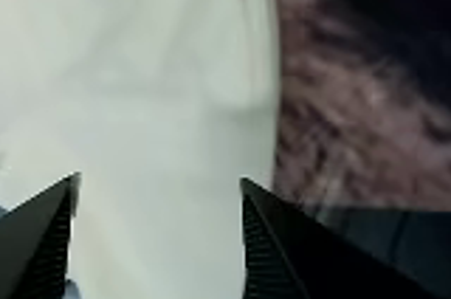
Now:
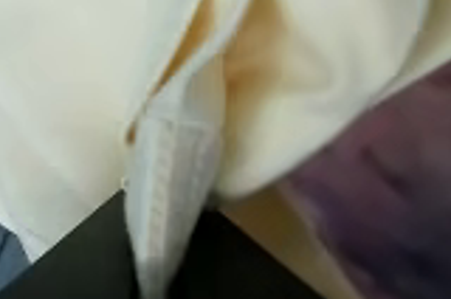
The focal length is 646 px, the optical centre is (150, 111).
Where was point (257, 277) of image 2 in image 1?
on the gripper
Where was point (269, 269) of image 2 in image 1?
on the gripper
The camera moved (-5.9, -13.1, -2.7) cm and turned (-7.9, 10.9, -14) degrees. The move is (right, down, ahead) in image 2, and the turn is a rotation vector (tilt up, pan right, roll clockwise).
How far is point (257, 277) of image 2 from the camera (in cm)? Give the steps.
In image 1: it moves with the camera, so can't triangulate
Depth by eye ≈ 13.2 cm
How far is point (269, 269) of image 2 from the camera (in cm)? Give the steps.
In image 1: it moves with the camera, so can't triangulate
Depth by eye ≈ 13.5 cm
